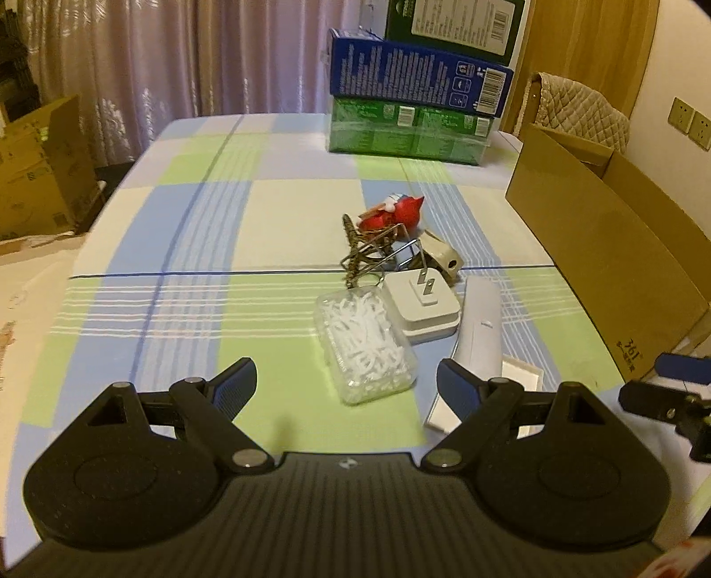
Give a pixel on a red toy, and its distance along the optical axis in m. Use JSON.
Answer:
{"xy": [393, 214], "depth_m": 0.336}

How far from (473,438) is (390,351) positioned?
169 mm

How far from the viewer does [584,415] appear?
7.2 centimetres

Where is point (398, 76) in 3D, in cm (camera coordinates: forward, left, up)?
(40.6, -7.2, 29.5)

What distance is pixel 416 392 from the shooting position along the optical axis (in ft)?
0.789

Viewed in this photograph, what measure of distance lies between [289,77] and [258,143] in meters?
0.972

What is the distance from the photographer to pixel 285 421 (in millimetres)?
215

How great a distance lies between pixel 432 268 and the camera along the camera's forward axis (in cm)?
30.7

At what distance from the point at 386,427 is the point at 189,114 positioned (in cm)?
154.2

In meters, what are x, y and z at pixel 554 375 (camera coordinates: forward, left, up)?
(0.255, -0.191, -0.085)

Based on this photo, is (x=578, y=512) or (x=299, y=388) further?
(x=299, y=388)

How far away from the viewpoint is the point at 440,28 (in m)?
0.352

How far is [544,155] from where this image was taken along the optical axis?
35.6 cm

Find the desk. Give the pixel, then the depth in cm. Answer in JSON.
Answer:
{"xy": [187, 276], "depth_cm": 29.8}

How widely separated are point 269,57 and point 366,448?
1451 millimetres

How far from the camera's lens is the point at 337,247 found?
1.139 ft

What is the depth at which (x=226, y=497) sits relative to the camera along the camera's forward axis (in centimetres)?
4.7

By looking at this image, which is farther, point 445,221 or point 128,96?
point 128,96

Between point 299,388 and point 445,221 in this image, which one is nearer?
point 299,388

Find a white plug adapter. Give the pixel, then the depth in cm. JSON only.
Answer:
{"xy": [422, 307], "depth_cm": 26.6}
